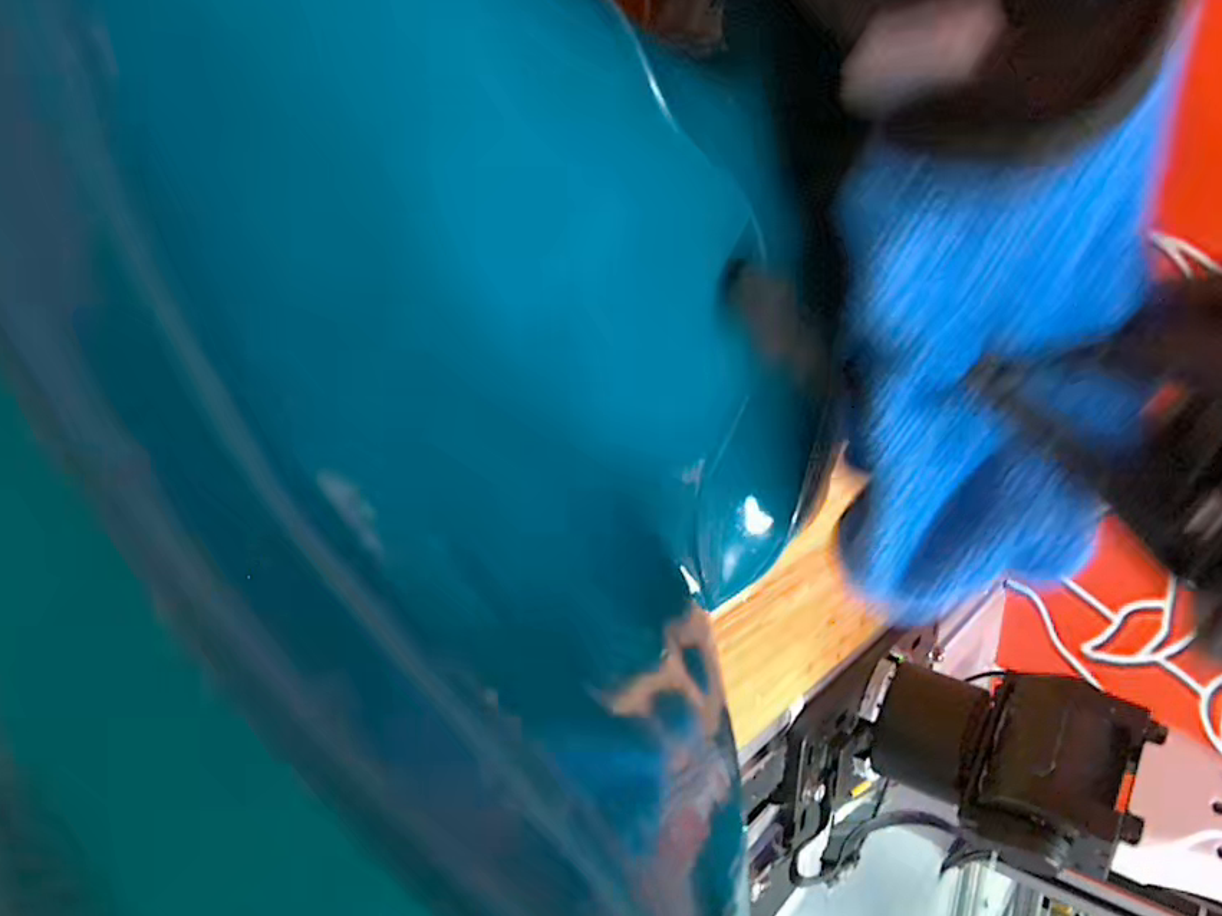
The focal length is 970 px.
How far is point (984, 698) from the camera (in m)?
0.522
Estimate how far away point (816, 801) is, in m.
0.484
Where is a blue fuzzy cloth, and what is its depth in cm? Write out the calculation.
Position in the image: (997, 257)
Opposite edges: (850, 286), (1116, 329)
Apparent span = √((1116 - 850)² + (329 - 286)²) = 269 px
Physical span ≈ 6.2 cm
Distance = focal length · physical span / apparent span = 970 · 6.2 / 269 = 22.4 cm
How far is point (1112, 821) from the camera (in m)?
0.453
